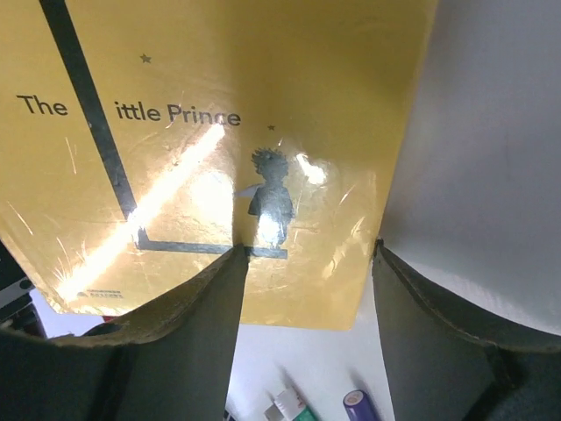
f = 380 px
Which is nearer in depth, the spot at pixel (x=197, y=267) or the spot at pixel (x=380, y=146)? It's the spot at pixel (x=380, y=146).
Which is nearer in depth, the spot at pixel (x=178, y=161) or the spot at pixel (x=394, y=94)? It's the spot at pixel (x=394, y=94).
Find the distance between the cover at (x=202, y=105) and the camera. That's 10.9 cm.
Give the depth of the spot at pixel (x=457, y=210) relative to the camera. I'd estimate 11.3 cm.
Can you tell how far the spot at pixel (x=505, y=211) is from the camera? Estimated at 10.0 cm.
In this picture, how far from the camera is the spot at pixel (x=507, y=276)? 10.9 cm or so.
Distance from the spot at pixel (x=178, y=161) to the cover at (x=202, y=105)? I'd say 2.3 cm.
